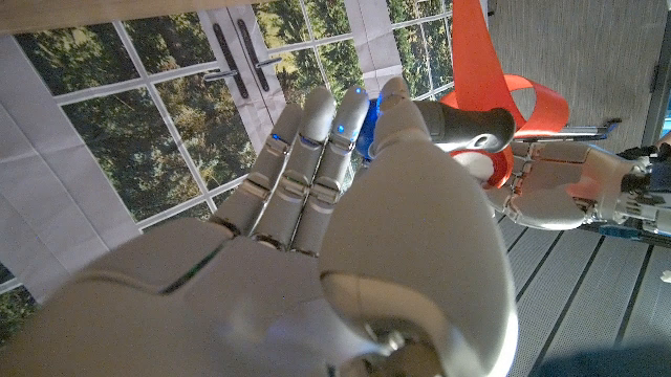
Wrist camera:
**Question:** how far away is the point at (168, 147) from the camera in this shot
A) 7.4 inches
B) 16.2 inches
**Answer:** B

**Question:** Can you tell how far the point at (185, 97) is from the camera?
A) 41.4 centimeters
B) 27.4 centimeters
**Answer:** A

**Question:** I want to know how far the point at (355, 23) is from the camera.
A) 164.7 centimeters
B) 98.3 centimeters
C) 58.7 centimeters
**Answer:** C

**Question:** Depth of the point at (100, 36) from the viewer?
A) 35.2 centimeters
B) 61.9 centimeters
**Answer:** A

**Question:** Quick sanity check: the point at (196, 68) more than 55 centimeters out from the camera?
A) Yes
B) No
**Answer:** B

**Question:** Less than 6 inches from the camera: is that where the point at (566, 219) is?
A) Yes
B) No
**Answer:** B

